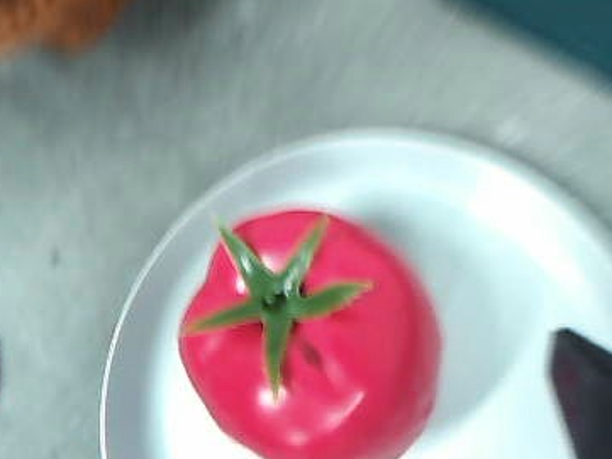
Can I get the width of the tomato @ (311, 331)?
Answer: Around 3.0 in
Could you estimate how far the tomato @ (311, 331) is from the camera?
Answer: Around 8.4 in
